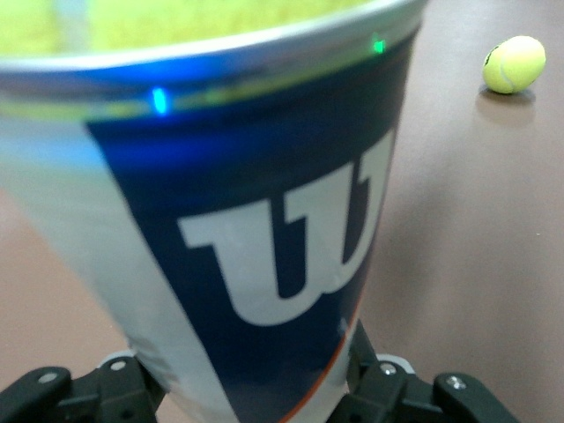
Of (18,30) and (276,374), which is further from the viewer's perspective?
(18,30)

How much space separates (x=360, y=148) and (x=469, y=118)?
0.421 m

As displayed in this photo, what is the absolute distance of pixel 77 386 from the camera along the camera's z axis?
10.8 cm

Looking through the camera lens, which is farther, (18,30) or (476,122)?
(476,122)

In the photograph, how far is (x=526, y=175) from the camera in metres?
0.334

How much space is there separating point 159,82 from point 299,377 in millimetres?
83

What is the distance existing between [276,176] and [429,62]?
23.43 inches

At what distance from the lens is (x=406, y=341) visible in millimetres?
222

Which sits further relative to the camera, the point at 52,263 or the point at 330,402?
the point at 52,263

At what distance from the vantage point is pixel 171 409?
0.657 feet

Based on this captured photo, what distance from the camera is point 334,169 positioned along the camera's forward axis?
0.213 feet

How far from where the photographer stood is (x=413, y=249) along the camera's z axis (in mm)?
277

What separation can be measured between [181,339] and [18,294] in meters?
0.264

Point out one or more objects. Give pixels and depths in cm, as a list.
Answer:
- blue-and-white can (265, 265): 6.6 cm

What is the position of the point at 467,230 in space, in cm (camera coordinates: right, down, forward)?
(15.5, 1.3, 28.8)

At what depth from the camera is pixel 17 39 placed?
117mm

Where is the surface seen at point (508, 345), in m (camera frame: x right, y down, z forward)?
(0.143, 0.083, 0.217)

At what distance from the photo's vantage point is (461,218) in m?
0.299
